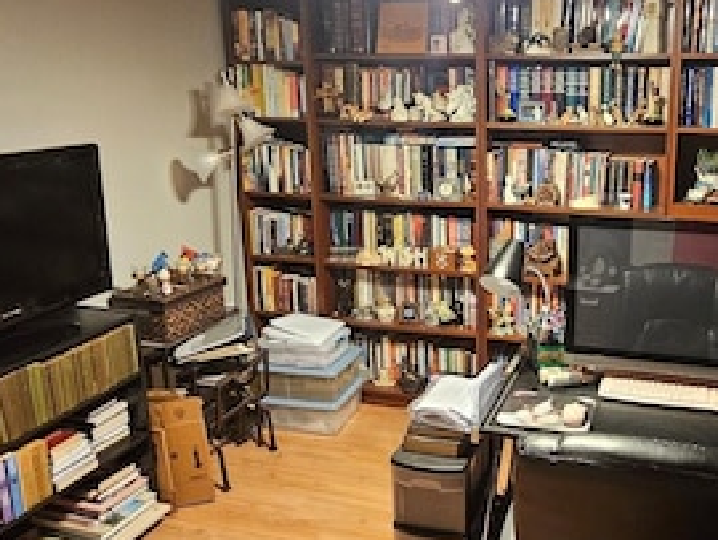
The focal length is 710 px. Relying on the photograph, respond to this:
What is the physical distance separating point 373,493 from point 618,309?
139cm

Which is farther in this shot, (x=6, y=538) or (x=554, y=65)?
(x=554, y=65)

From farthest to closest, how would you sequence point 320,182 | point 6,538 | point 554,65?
point 320,182 > point 554,65 > point 6,538

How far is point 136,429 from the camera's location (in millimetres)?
2828

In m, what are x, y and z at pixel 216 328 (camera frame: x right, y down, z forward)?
(-0.55, 0.24, 3.25)

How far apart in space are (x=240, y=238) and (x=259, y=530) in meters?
1.59

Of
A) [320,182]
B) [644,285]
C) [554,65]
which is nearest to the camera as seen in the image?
[644,285]

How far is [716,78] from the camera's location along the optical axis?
2626 millimetres

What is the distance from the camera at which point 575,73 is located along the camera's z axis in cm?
293

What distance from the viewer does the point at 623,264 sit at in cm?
186

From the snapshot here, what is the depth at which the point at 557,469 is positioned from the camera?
115cm

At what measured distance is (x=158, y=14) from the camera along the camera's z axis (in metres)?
3.25

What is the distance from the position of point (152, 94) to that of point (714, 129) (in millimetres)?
2351

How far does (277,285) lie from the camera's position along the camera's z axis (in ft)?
12.5

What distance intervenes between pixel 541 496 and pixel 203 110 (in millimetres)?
2795

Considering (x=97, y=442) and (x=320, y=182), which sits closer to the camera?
(x=97, y=442)

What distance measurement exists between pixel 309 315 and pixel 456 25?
1.54m

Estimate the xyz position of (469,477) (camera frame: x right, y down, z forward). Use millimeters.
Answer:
(320, 571, 1954)

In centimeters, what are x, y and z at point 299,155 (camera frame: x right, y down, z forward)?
(-24, -56, 359)

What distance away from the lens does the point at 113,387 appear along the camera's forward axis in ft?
8.74

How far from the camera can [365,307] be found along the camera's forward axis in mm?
3620

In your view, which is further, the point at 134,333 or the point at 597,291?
the point at 134,333

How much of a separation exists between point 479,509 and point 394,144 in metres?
1.82
